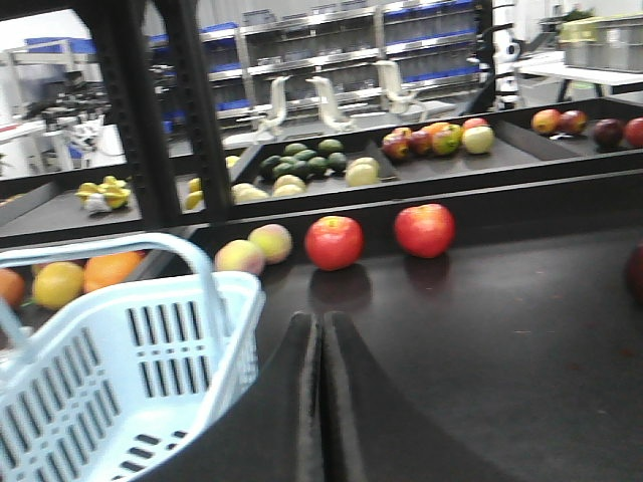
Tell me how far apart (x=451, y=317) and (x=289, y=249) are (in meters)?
0.361

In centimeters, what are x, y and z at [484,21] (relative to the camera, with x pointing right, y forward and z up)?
(77.6, 234.6, 95.8)

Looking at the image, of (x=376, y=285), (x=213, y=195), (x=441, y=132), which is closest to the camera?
(x=376, y=285)

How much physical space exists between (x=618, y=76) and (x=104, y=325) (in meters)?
2.247

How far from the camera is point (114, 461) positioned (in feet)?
1.620

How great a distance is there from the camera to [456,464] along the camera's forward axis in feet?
0.201

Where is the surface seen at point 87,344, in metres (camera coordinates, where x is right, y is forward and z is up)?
(-0.235, 0.510, -0.121)

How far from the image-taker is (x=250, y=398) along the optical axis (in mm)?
80

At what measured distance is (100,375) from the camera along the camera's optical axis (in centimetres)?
52.2

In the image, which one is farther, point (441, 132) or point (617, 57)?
point (617, 57)

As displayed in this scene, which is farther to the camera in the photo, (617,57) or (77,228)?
(617,57)

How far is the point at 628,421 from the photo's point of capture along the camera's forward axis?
45.0 centimetres

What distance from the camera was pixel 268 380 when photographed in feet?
0.281

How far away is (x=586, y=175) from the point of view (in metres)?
1.012

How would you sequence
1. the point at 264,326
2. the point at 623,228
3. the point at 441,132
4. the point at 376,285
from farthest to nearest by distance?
1. the point at 441,132
2. the point at 623,228
3. the point at 376,285
4. the point at 264,326

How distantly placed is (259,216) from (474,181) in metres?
0.456

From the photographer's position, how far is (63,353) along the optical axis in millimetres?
473

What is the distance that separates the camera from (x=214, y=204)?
989 millimetres

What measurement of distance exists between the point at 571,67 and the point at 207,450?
2.925m

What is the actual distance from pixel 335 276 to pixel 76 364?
43.4 centimetres

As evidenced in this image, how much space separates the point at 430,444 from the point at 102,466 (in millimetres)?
521

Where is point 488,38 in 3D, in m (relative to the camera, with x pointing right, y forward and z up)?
(0.788, 2.325, 0.870)

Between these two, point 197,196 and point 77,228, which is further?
point 197,196
